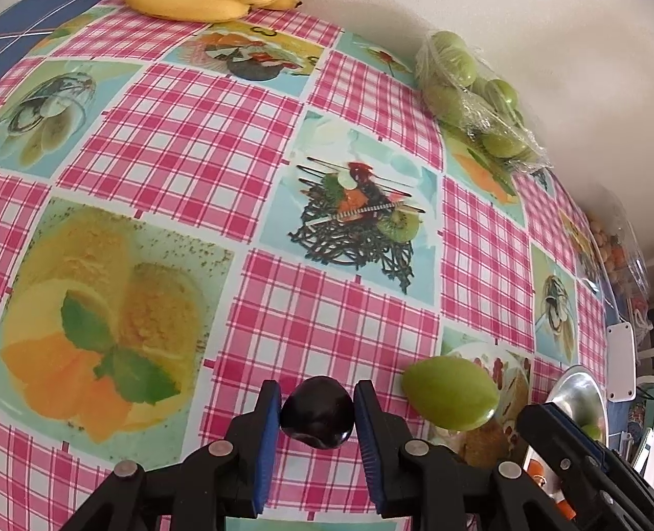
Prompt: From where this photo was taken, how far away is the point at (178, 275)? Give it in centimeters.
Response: 13.9 centimeters

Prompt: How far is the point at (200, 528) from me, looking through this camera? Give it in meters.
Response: 0.043 meters

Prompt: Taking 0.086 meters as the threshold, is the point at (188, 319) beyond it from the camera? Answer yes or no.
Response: yes

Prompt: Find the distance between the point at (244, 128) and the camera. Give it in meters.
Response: 0.185 meters

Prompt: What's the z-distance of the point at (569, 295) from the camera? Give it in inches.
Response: 11.6 inches

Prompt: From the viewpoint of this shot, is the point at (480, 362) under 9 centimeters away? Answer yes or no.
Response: no

